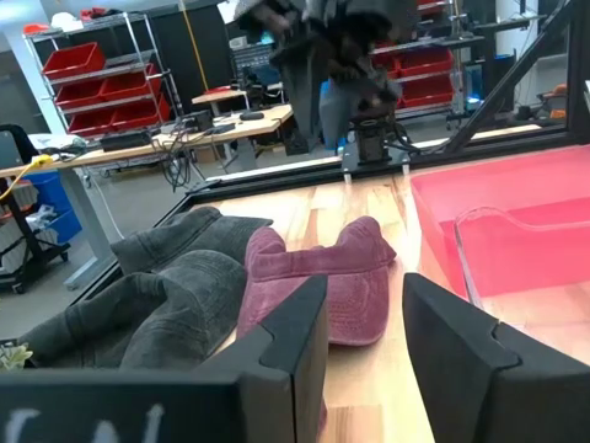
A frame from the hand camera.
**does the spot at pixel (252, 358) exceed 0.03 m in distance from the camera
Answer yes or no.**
yes

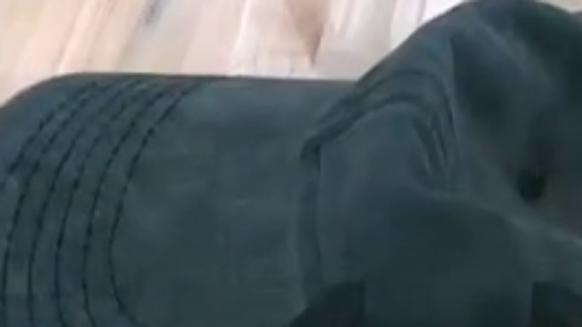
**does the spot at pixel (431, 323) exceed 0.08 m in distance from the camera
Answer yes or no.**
yes

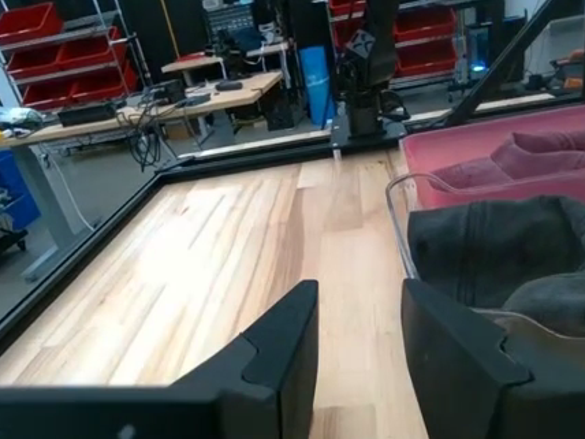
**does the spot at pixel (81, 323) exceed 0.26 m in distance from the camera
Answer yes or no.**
yes

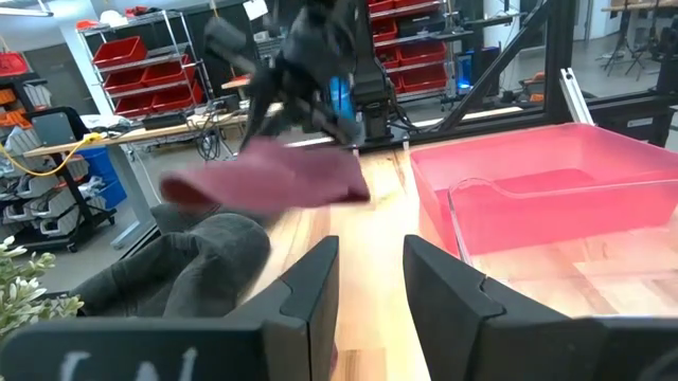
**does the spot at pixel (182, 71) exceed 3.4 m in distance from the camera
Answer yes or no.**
yes

